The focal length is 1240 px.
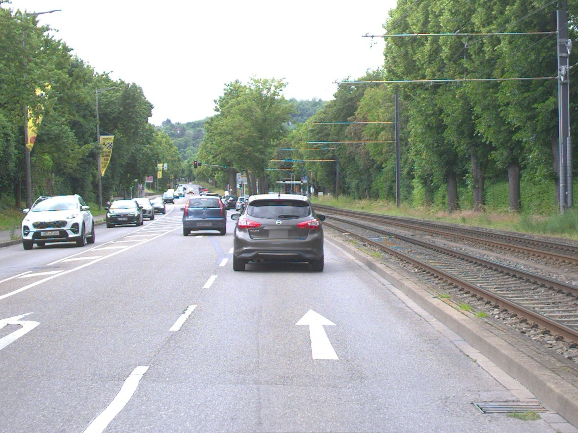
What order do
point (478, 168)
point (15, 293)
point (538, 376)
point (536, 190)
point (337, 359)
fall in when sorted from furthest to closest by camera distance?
point (478, 168), point (536, 190), point (15, 293), point (337, 359), point (538, 376)

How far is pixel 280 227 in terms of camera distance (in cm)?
2313

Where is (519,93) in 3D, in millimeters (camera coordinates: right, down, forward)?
(9413, -4965, 50381)

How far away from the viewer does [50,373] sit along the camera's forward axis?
1049 centimetres

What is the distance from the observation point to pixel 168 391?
31.6ft

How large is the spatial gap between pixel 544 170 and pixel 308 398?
4915 cm

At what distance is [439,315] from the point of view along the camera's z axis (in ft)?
51.9

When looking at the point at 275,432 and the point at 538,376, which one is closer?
the point at 275,432

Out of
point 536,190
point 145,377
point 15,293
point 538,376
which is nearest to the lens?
point 538,376

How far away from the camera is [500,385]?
1003cm

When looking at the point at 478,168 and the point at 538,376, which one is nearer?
the point at 538,376

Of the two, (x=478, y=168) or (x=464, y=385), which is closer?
(x=464, y=385)

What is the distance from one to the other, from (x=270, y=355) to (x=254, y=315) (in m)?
4.00

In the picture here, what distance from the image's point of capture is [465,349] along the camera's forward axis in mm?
12334

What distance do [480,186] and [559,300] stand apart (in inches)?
1883

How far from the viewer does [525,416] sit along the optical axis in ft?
28.3

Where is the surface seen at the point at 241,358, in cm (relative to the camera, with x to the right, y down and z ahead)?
(-45, 132, 1161)

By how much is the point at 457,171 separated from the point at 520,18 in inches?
964

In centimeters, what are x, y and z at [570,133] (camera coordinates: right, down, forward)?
(1142, -334, 5008)

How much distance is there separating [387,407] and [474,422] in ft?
2.47

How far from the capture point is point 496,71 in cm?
5783

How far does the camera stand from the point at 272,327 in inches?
561

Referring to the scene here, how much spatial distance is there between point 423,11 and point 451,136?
7.47 metres
